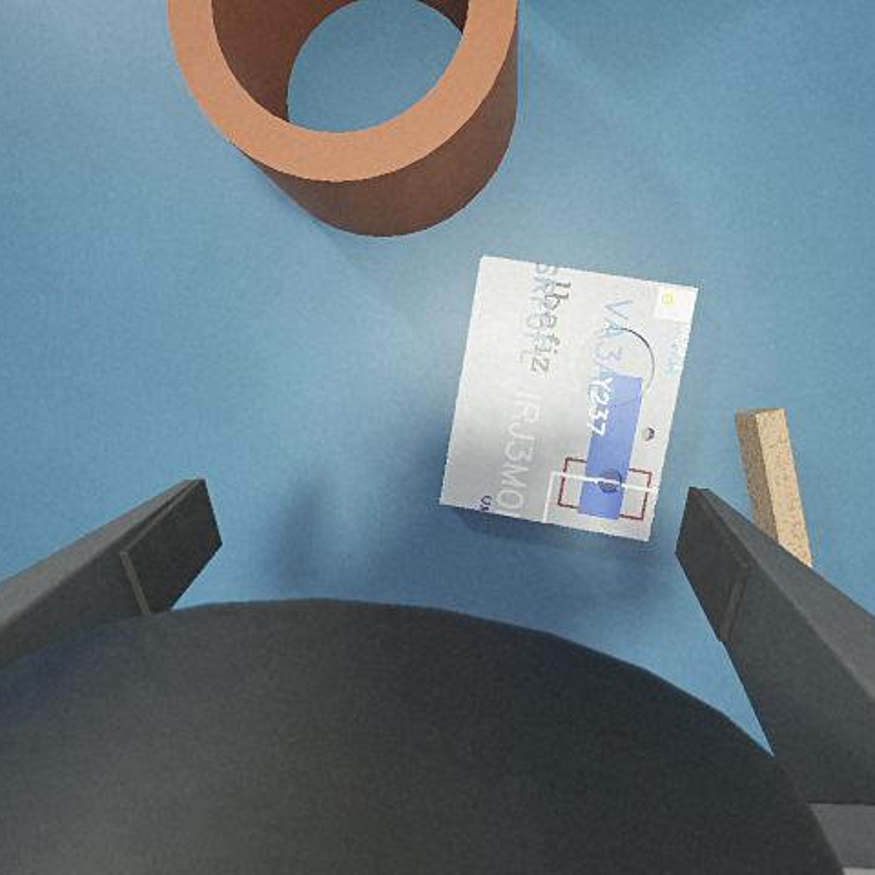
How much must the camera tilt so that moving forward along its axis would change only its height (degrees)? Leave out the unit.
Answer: 10
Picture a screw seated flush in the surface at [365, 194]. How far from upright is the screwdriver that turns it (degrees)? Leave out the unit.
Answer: 90
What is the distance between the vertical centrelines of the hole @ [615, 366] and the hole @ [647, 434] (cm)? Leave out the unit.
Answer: 2.8
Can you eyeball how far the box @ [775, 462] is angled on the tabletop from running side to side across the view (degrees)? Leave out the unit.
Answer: 78
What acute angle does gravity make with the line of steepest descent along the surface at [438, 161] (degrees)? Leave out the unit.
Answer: 0
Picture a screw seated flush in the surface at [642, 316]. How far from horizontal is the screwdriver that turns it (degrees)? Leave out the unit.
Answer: 90
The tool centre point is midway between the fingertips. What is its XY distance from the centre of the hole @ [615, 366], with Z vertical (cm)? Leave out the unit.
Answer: 6.4
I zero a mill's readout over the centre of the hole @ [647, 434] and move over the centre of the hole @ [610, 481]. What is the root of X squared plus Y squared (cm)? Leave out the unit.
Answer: 2.2
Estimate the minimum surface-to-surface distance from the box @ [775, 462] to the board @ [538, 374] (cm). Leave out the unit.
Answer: 2.4
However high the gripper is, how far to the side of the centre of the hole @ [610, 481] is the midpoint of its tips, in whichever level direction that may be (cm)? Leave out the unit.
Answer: 5.0
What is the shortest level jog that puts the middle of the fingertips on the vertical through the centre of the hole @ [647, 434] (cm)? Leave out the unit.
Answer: 6.4
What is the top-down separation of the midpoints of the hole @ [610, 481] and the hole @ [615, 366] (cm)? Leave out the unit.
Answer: 4.2
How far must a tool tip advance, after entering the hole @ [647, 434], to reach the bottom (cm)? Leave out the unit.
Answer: 0.7
